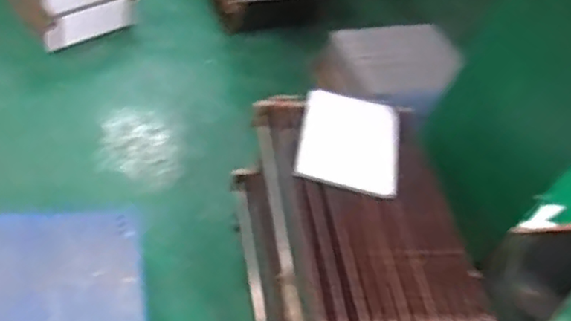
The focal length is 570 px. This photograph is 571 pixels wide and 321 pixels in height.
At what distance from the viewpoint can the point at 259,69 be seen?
2.608m

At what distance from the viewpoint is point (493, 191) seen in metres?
1.401

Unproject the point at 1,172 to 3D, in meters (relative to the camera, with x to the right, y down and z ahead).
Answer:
(-0.962, 0.038, 1.817)

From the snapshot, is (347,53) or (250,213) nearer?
(250,213)

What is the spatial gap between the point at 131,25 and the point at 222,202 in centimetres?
114.8

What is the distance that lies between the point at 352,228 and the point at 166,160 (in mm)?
949

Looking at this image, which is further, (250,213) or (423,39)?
(423,39)

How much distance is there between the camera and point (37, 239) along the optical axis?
1.418 metres

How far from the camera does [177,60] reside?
2552mm

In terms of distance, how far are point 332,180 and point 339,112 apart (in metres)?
0.246

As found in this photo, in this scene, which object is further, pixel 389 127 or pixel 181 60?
pixel 181 60

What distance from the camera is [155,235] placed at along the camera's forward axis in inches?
73.28

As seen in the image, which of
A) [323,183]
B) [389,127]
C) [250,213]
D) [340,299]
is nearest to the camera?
[340,299]

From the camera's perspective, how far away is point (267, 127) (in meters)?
1.549

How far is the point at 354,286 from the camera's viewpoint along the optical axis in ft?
3.933

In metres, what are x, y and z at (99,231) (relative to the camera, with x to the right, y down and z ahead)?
(-0.502, 0.192, 1.482)

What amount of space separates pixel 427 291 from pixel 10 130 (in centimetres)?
147.8

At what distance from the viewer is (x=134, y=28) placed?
2623 millimetres

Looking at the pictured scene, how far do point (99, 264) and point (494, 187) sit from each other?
38.20 inches

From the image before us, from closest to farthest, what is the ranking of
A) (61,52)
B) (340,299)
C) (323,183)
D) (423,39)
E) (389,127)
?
1. (340,299)
2. (323,183)
3. (389,127)
4. (423,39)
5. (61,52)

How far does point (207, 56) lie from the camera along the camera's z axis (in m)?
2.603

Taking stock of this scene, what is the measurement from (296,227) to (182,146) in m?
0.940

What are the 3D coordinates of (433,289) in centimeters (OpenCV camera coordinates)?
(30.3, 27.2, 126.2)
